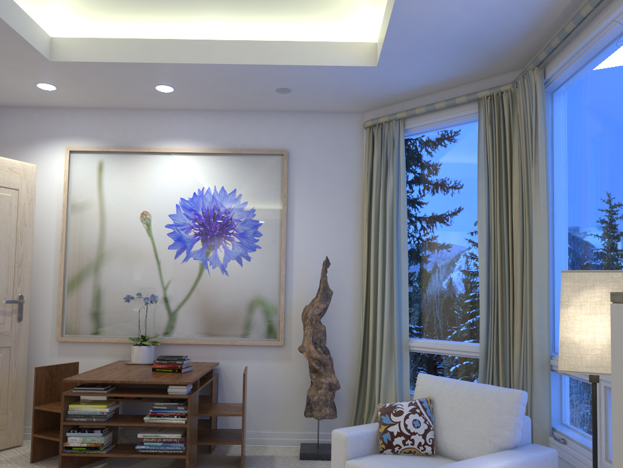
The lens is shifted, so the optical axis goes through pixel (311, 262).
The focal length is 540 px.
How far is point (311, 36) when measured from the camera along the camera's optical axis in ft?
11.1

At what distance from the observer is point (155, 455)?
306 centimetres

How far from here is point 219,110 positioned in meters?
4.11

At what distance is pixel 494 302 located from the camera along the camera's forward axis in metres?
3.26

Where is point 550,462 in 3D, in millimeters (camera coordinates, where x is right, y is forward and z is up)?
(1036, 2337, -865)

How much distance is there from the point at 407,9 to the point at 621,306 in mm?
1884

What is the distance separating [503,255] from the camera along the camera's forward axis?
3.26 m

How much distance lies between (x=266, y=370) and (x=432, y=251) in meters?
1.48

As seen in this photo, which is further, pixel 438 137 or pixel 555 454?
pixel 438 137

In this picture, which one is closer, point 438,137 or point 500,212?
point 500,212

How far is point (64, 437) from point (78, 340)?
40.2 inches

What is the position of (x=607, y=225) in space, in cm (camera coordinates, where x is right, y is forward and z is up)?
(133, 243, 17)

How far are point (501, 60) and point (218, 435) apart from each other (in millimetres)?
2900

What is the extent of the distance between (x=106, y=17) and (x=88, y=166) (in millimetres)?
1179

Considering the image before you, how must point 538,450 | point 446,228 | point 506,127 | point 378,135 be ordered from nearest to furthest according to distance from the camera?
1. point 538,450
2. point 506,127
3. point 446,228
4. point 378,135

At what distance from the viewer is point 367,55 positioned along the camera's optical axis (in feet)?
10.7

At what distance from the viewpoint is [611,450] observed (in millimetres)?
2255

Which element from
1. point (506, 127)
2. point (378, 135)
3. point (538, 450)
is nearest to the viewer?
point (538, 450)

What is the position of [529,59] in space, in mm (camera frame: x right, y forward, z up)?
(1264, 3132, 1181)

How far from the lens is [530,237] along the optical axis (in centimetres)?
302

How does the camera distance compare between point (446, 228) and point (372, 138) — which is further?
point (372, 138)

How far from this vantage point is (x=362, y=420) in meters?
3.87

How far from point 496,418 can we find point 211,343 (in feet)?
7.30
